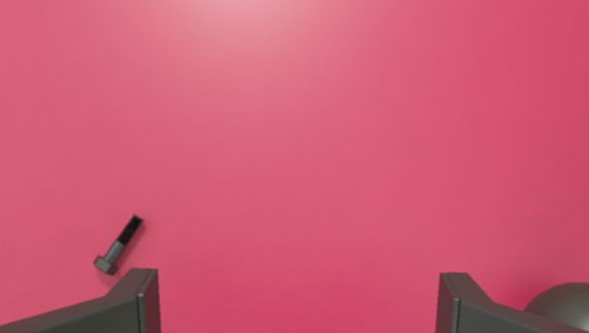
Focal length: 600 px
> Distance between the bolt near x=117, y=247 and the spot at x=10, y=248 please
Close to 40 millimetres.
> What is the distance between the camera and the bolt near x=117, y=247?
Its depth is about 209 millimetres.
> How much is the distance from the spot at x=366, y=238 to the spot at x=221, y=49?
About 90 millimetres apart.
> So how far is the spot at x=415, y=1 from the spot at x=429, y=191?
Somewhere around 75 millimetres.
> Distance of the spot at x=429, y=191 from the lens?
223 millimetres or so.
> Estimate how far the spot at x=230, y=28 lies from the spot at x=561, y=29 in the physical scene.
129 millimetres
